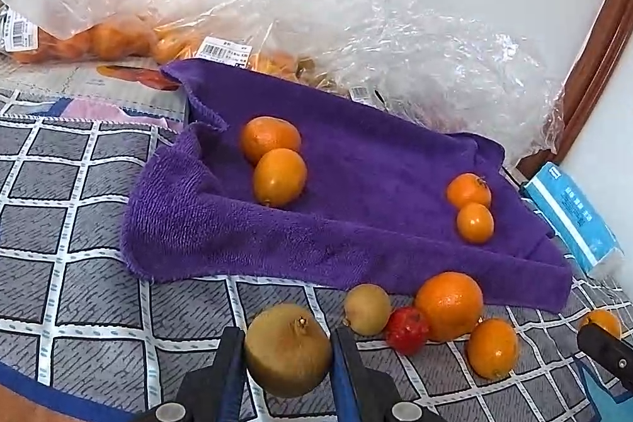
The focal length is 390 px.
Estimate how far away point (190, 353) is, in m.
0.145
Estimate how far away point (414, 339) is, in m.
0.182
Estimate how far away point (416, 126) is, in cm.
38.5
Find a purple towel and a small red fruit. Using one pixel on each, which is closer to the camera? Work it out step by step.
Purple towel: pixel (357, 156), depth ≈ 34.1 cm
Small red fruit: pixel (406, 332), depth ≈ 18.1 cm
Depths: 18.1 < 34.1
Answer: small red fruit
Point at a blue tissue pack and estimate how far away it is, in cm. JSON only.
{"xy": [595, 247], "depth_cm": 35.5}
